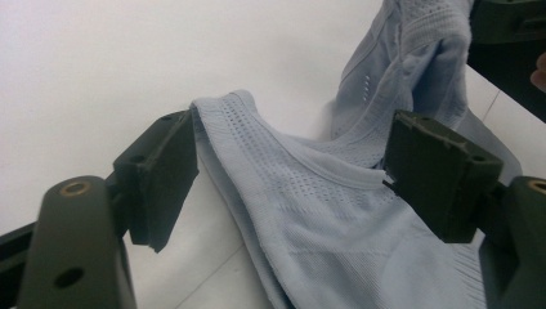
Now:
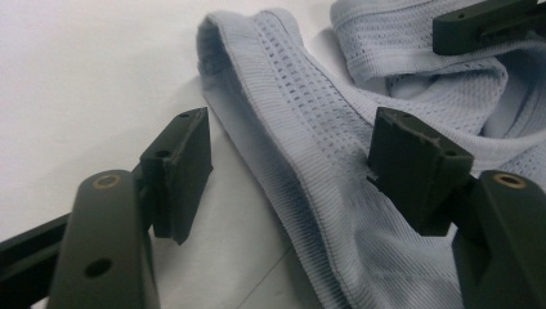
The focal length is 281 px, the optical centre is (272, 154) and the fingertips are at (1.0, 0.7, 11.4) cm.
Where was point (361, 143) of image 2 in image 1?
[290, 170]
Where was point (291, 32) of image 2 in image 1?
[247, 104]
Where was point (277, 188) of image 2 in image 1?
[234, 202]
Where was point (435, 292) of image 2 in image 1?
[327, 260]
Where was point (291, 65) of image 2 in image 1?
[243, 125]
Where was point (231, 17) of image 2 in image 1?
[205, 100]
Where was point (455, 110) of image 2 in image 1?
[362, 148]
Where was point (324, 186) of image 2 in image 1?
[256, 196]
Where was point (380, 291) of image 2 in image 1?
[294, 262]
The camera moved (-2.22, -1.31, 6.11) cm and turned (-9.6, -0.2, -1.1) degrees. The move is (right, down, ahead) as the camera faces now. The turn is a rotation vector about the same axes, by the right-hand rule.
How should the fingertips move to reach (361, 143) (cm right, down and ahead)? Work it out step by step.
In image 1: (290, 170)
Lens distortion: small
Corrected for the turn = (290, 170) rotated by (9.6, 0.2, 1.1) degrees = (291, 123)
Shift in x = 291 − 361 = -70 px
Pixels from centre = 291 − 272 = 19 px
Depth = (focal length × move right − pixels from centre × move ahead) ÷ shift = (281 × (-2.22) − 19 × 6.11) ÷ (-70) = (-623.82 − 116.09) ÷ (-70) = -739.91 ÷ (-70) = 10.6 cm
Right of the camera = (x − centre x) × depth ÷ focal length = (361 − 272) × 10.6 ÷ 281 = 3.4 cm
Down from the camera = (y − centre y) × depth ÷ focal length = (143 − 154) × 10.6 ÷ 281 = -0.4 cm
Offset = (right, down, depth) − fingertips = (3.4, -0.4, 10.6) − (1.0, 0.7, 11.4) = (2.4, -1.1, -0.8) cm
Would the fingertips close on that exact spot? maybe
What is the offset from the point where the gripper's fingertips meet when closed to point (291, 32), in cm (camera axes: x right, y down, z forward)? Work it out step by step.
In image 1: (247, 104)
Lens distortion: small
Corrected for the turn = (247, 104) rotated by (9.6, 0.2, 1.1) degrees = (248, 53)
Shift in x = 248 − 291 = -43 px
Pixels from centre = 248 − 272 = -24 px
Depth = (focal length × move right − pixels from centre × move ahead) ÷ shift = (281 × (-2.22) − (-24) × 6.11) ÷ (-43) = (-623.82 − (-146.64)) ÷ (-43) = -477.18 ÷ (-43) = 11.1 cm
Right of the camera = (x − centre x) × depth ÷ focal length = (291 − 272) × 11.1 ÷ 281 = 0.8 cm
Down from the camera = (y − centre y) × depth ÷ focal length = (32 − 154) × 11.1 ÷ 281 = -4.8 cm
Offset = (right, down, depth) − fingertips = (0.8, -4.8, 11.1) − (1.0, 0.7, 11.4) = (-0.2, -5.5, -0.3) cm
Would the fingertips close on that exact spot? no
